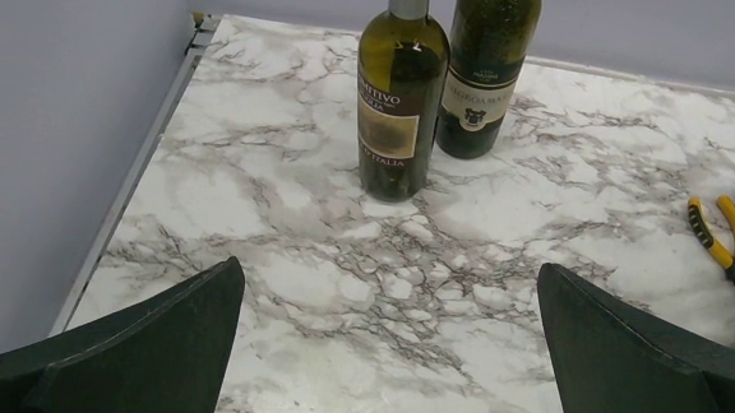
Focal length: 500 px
Say how far the tool tip is from the label at (387,115). (Unit: centimetres)
About 28.3cm

How far would the fingers have to move in a straight line to touch the wine bottle at (403,45) (centimetres)?
About 26.4cm

